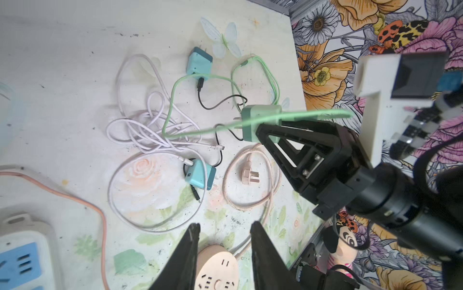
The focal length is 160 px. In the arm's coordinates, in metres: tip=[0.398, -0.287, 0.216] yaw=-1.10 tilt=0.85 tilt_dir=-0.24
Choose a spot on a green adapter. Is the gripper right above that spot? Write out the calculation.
Green adapter: pixel (253, 111)
Spot straight below the gripper: (146, 189)
Offset right in the image ≈ 0.079 m
Offset up in the image ≈ 0.096 m
Image right, in the arm's axes = (cos(yaw), sin(yaw)) = (cos(-1.10), sin(-1.10)) = (0.454, -0.891)
Image up, in the arm's axes = (-sin(yaw), cos(yaw)) = (0.891, 0.454)
Move = offset right × image right + offset up × image up = 0.079 × (0.454, -0.891) + 0.096 × (0.891, 0.454) = (0.121, -0.027) m
New position = tip + move = (0.398, -0.287) + (0.121, -0.027) = (0.519, -0.314) m
Distance to move = √(0.121² + (-0.027)²) = 0.124 m
Lined up (within 0.02 m)? 0.124 ≥ 0.02, so no
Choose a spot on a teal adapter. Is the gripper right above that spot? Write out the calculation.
Teal adapter: pixel (200, 59)
Spot straight below the gripper: (146, 189)
Offset right in the image ≈ 0.072 m
Offset up in the image ≈ 0.217 m
Image right, in the arm's axes = (cos(yaw), sin(yaw)) = (cos(-1.10), sin(-1.10)) = (0.454, -0.891)
Image up, in the arm's axes = (-sin(yaw), cos(yaw)) = (0.891, 0.454)
Move = offset right × image right + offset up × image up = 0.072 × (0.454, -0.891) + 0.217 × (0.891, 0.454) = (0.226, 0.034) m
New position = tip + move = (0.398, -0.287) + (0.226, 0.034) = (0.624, -0.253) m
Distance to move = √(0.226² + 0.034²) = 0.229 m
Lined up (within 0.02 m)? 0.229 ≥ 0.02, so no
